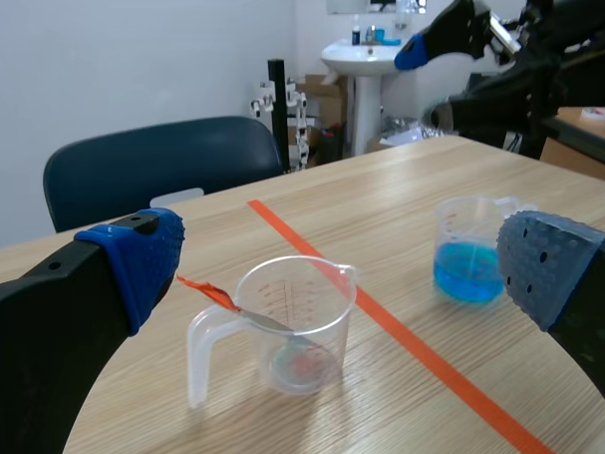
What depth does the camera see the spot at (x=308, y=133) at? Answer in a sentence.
The spot at (x=308, y=133) has a depth from the camera of 98.5 inches.

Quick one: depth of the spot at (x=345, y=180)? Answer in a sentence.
The spot at (x=345, y=180) appears at a camera distance of 27.5 inches.

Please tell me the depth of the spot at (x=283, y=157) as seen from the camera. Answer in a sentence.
The spot at (x=283, y=157) appears at a camera distance of 86.2 inches.

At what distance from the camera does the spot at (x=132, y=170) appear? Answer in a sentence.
The z-distance from the camera to the spot at (x=132, y=170) is 28.6 inches.

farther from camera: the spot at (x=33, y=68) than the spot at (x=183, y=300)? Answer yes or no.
yes

